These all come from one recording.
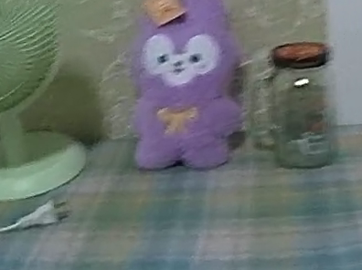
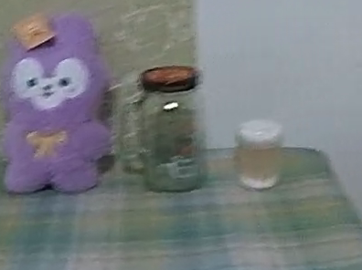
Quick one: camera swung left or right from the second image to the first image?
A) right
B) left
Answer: B
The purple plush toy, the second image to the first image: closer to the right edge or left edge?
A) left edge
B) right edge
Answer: B
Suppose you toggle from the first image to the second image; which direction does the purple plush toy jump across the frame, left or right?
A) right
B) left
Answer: B
